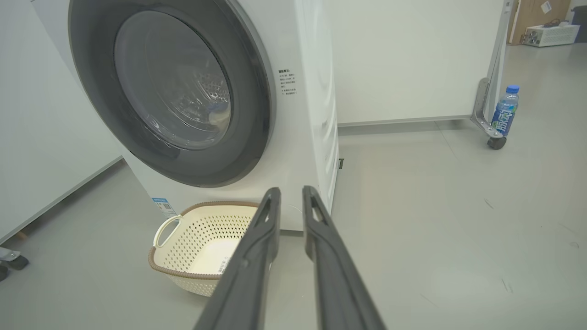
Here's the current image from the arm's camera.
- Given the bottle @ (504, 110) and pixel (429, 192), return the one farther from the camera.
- the bottle @ (504, 110)
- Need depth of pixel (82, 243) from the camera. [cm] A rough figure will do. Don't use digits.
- eighty-four centimetres
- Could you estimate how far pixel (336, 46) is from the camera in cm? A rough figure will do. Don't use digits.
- ninety-three centimetres
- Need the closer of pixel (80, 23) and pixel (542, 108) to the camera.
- pixel (80, 23)
